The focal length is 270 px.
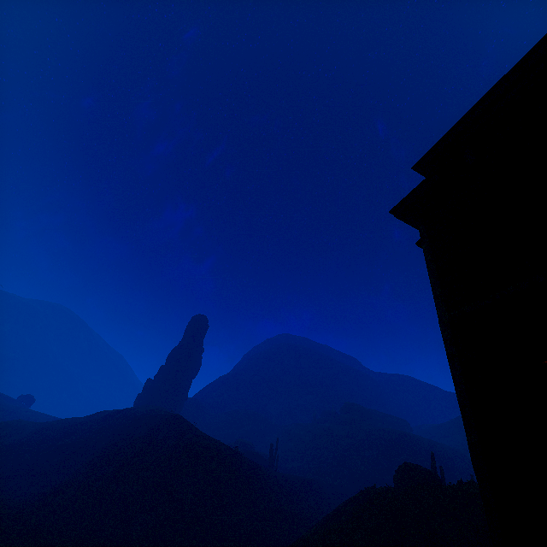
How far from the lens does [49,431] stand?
4750 cm

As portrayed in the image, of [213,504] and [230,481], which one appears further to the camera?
[230,481]

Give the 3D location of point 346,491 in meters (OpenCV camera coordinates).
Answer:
(11.70, 34.96, 43.78)

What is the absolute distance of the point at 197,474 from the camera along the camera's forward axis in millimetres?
30500

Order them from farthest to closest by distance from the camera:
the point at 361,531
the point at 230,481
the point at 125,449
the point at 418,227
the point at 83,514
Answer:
the point at 125,449
the point at 230,481
the point at 83,514
the point at 361,531
the point at 418,227

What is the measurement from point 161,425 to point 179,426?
336 cm

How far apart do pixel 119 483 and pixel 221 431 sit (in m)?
45.3

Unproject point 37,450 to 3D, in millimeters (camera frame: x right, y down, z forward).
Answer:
(-35724, 26809, 41344)

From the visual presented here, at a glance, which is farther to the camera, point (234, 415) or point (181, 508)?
point (234, 415)

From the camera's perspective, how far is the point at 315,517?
112ft

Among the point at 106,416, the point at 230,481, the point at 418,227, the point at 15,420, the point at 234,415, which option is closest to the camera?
the point at 418,227

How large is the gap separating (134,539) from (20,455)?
98.6ft

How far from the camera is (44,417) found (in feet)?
247

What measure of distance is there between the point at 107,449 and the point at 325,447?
39.4 m

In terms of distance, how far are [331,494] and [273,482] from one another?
1187 centimetres

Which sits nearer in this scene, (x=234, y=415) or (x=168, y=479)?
(x=168, y=479)

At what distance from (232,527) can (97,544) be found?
1168 cm

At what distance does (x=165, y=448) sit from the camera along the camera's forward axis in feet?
117

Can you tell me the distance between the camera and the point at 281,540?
28.5 m

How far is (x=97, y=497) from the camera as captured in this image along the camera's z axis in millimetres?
28188

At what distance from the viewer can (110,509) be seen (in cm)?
2717

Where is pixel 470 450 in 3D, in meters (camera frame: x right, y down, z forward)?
(2.50, 2.25, 3.47)

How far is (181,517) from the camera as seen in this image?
26.4 m
